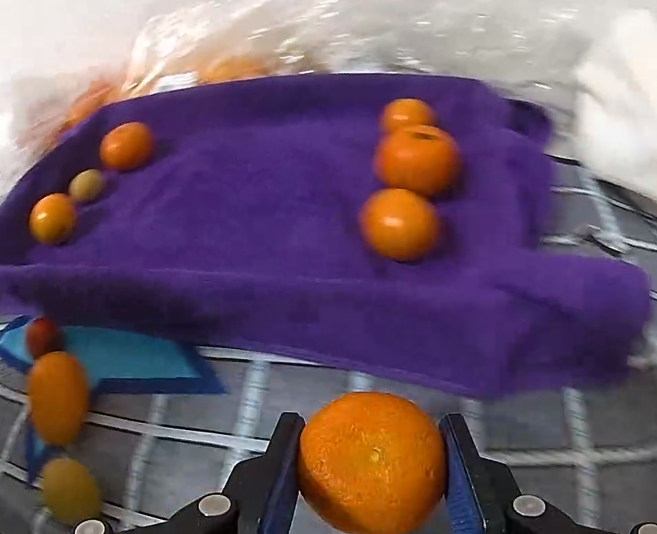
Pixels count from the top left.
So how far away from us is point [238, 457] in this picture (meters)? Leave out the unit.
0.14
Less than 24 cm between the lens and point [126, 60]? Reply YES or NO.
NO
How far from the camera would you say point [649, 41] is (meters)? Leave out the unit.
0.19
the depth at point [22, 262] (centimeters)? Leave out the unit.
24
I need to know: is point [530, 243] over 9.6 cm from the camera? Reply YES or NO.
YES
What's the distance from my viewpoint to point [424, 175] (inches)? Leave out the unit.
8
